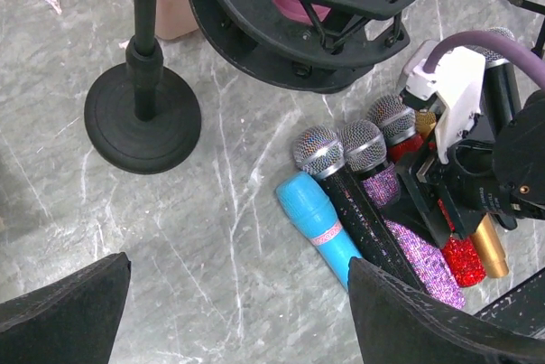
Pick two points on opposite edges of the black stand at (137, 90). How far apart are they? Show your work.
Physical span ≈ 9.6 cm
Opposite edges: (84, 113), (176, 74)
Span in pixels = √((176 - 84)² + (113 - 74)²) = 100 px
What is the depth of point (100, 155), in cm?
37.3
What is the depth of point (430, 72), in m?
0.260
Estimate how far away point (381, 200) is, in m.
0.416
